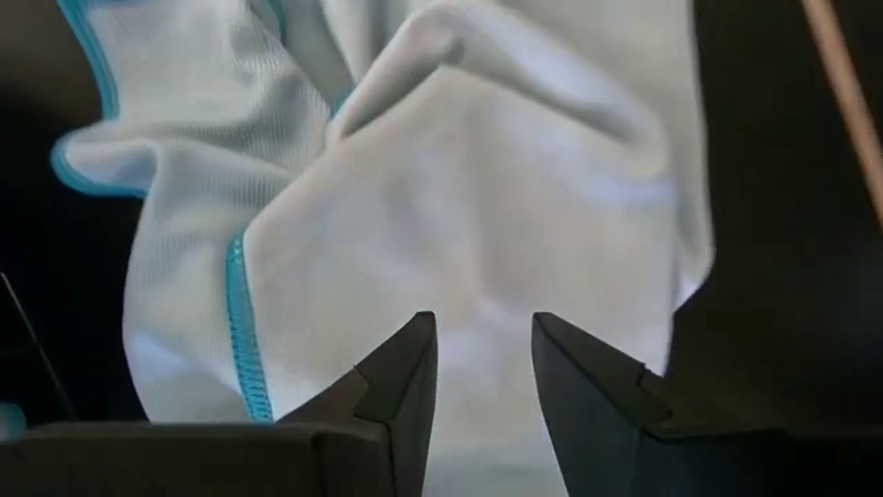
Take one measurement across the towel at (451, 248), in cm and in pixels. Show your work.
Actual size ≈ 18.7 cm
Edges: (133, 248), (711, 248)
Size in pixels = 711 - 133 = 578 px
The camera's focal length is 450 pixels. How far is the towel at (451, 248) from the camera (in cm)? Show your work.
Distance from the camera = focal length × actual size / size in pixels = 450 × 18.7 / 578 = 14.6 cm
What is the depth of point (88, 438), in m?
0.035
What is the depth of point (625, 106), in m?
0.138
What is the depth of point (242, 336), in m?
0.136
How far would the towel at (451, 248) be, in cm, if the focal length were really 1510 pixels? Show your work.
Distance from the camera = focal length × actual size / size in pixels = 1510 × 18.7 / 578 = 48.9 cm
